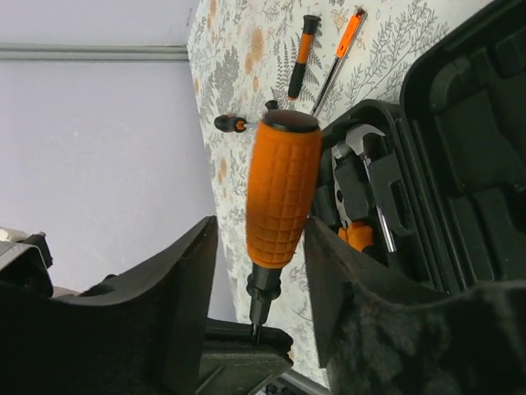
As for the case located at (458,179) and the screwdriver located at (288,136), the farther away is the case.
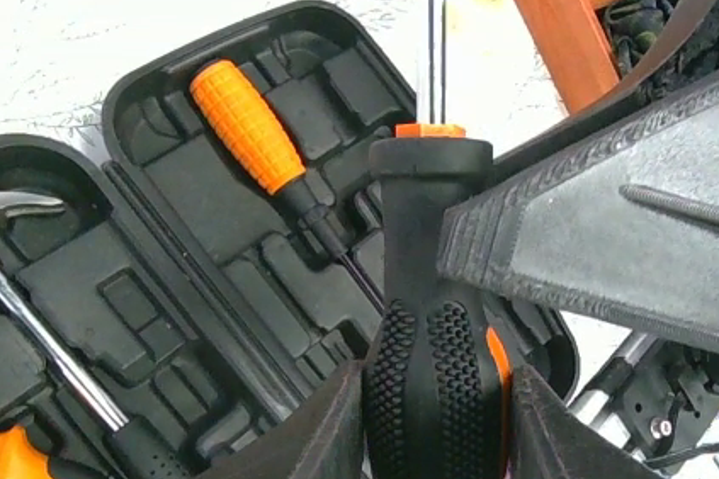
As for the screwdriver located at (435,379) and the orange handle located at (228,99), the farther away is the orange handle.
